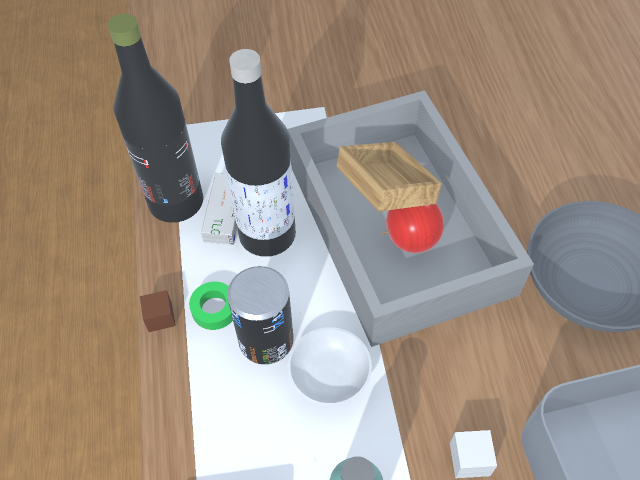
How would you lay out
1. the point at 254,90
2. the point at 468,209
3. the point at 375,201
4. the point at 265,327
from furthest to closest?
1. the point at 468,209
2. the point at 375,201
3. the point at 265,327
4. the point at 254,90

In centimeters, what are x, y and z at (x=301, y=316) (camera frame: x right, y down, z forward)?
(-2.3, 9.4, 87.7)

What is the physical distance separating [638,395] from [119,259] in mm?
1445

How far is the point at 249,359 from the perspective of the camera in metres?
0.839

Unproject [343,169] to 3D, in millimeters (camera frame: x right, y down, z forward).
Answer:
(30, -89, 900)

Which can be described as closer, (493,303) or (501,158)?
(493,303)

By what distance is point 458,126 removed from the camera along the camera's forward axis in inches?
41.23

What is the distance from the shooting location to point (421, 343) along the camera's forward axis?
0.856m

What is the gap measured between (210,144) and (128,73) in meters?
0.275

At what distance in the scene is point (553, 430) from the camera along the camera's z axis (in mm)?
793

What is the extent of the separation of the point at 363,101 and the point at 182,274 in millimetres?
387

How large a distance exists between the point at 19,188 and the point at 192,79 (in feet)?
3.873

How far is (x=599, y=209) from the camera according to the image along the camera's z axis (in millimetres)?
908

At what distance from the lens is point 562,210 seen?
90.3 centimetres

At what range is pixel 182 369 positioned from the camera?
2.760 ft

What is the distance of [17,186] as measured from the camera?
6.807 feet

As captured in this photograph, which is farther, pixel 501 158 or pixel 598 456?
pixel 501 158
